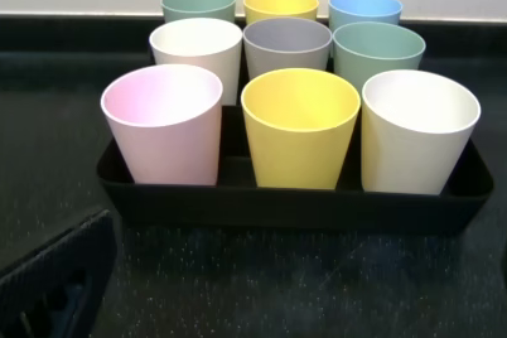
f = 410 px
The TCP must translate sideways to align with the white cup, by 6.7 cm to the right.
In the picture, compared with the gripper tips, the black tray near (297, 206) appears higher.
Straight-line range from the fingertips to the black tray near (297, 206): 16.9 cm.
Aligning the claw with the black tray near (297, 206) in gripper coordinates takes 0.3 cm to the left and 9.7 cm down.
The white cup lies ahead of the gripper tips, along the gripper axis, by 13.9 cm.
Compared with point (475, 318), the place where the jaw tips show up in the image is higher.
